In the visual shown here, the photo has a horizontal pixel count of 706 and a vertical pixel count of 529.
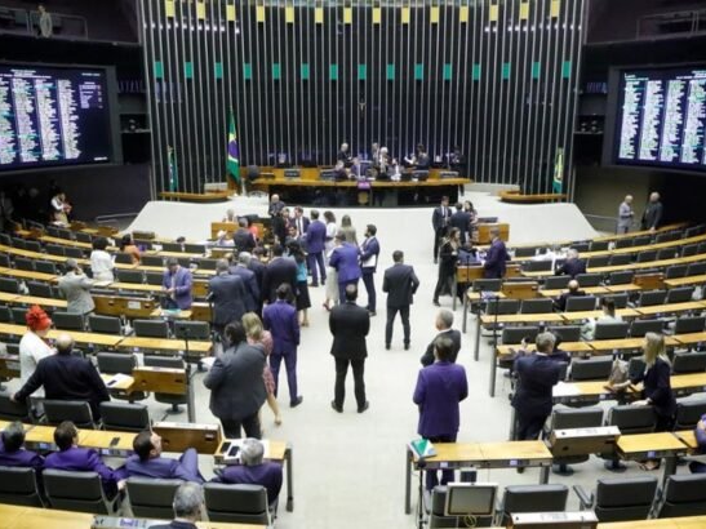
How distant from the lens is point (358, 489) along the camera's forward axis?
223 inches

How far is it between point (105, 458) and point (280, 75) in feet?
50.5

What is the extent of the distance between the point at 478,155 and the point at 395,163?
11.0 ft

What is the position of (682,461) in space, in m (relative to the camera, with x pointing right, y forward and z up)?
(2.94, 6.00, -1.76)

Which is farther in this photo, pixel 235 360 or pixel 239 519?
pixel 235 360

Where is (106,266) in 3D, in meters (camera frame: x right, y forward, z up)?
(-3.40, 9.23, -0.03)

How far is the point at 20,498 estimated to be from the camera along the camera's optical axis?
457cm

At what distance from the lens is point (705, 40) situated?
14.2 meters

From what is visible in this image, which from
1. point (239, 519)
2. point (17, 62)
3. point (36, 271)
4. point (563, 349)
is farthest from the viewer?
point (17, 62)

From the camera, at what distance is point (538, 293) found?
943 centimetres

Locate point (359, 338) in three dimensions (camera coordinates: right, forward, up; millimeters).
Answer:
(64, 6676, -739)

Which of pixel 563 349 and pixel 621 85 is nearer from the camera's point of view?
pixel 563 349

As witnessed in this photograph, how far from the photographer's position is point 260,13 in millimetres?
19068

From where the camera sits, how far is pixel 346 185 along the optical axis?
15.7 m

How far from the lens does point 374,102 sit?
66.0 feet

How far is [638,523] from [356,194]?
40.2ft

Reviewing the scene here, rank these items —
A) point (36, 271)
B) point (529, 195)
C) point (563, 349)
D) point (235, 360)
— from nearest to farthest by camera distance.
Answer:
point (235, 360)
point (563, 349)
point (36, 271)
point (529, 195)

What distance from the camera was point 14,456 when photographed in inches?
183

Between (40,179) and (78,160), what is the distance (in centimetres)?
304

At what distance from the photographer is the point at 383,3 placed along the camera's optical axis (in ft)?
63.2

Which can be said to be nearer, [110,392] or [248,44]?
[110,392]

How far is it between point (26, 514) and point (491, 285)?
22.4 ft

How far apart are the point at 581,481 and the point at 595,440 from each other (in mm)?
994
